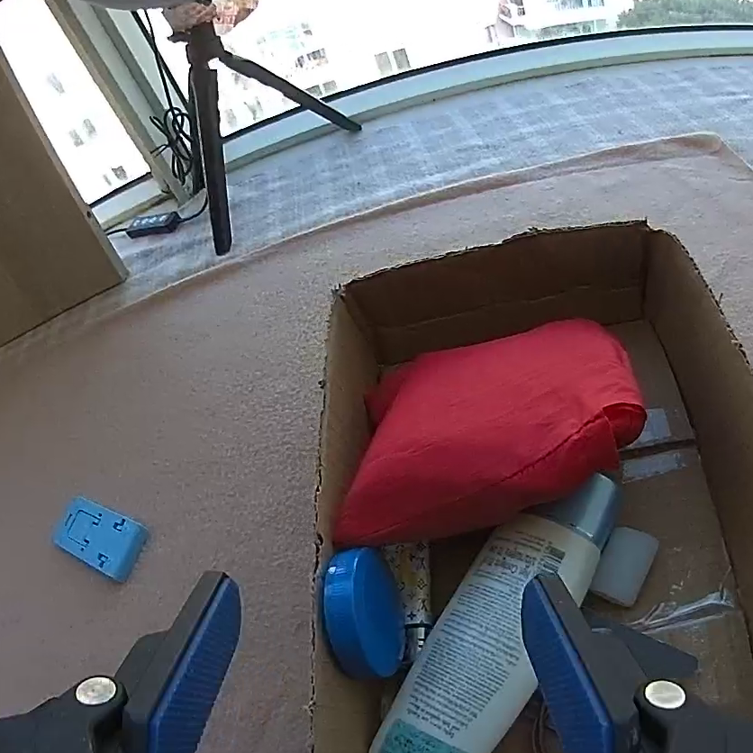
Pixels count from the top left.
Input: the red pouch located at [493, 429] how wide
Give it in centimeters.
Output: 10.5 cm
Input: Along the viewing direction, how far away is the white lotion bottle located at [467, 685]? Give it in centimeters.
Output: 17.5 cm
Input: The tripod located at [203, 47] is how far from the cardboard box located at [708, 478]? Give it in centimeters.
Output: 45.5 cm
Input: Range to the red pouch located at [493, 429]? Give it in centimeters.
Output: 18.9 cm
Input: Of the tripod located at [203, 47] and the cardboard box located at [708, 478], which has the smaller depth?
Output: The cardboard box
